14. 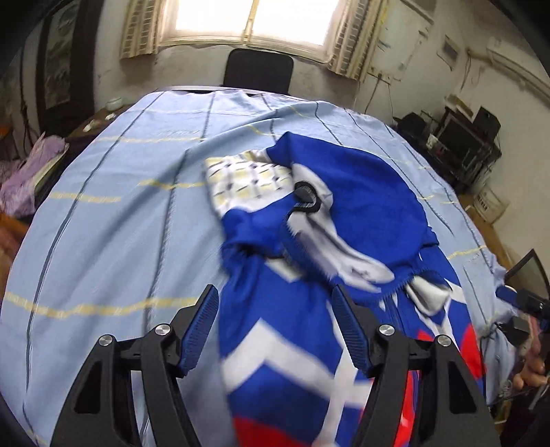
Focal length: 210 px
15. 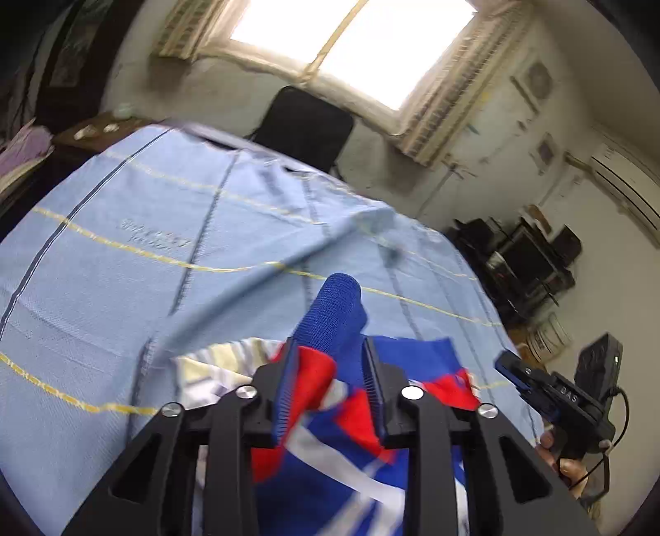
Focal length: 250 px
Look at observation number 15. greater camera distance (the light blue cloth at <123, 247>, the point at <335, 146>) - The point at <335, 146>
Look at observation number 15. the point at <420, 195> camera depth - 141.9 centimetres
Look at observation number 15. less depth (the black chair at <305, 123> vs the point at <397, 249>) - The point at <397, 249>
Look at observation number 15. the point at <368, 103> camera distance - 106.7 centimetres
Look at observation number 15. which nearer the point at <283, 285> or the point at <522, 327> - The point at <283, 285>
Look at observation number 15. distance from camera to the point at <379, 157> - 125.8 centimetres
